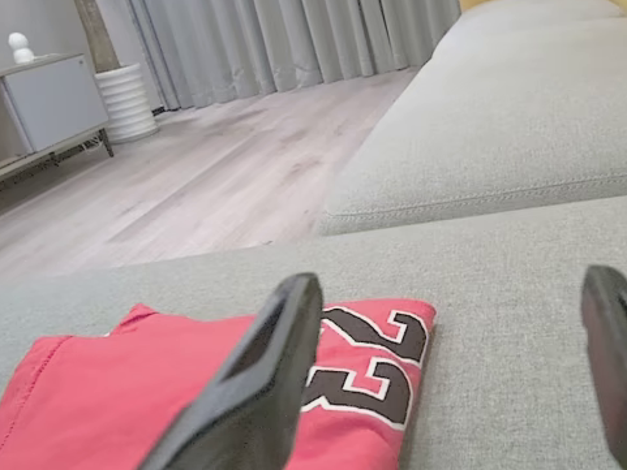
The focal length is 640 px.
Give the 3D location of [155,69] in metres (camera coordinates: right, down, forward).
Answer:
(-0.974, -1.052, 4.381)

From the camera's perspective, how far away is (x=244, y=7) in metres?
4.062

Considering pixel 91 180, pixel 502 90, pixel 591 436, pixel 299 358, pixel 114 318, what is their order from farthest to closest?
1. pixel 91 180
2. pixel 502 90
3. pixel 114 318
4. pixel 591 436
5. pixel 299 358

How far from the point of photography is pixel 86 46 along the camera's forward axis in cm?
375.0

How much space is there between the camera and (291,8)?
156.88 inches

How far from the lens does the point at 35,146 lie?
2935 millimetres

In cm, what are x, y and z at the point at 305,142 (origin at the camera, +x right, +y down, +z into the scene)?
(-2.3, -37.2, 265.9)

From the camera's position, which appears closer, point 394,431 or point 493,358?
point 394,431

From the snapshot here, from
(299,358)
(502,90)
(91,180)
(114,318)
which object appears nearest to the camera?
(299,358)

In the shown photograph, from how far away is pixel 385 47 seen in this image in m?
3.907

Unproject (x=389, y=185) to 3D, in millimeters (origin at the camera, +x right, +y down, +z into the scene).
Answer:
(84, -54, 708)

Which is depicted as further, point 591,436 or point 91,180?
point 91,180

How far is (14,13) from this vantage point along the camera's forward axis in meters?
3.404

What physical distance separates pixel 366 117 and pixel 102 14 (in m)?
1.890

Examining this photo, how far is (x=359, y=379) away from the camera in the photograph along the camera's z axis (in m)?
0.265

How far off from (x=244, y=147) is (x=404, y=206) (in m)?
2.216

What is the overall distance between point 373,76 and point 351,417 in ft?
12.408

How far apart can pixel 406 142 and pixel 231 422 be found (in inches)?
29.88

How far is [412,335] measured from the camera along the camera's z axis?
0.305 meters

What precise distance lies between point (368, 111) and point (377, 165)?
86.70 inches

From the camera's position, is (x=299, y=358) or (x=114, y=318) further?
(x=114, y=318)

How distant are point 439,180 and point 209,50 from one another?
379.2 centimetres

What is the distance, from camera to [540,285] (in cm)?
33.9
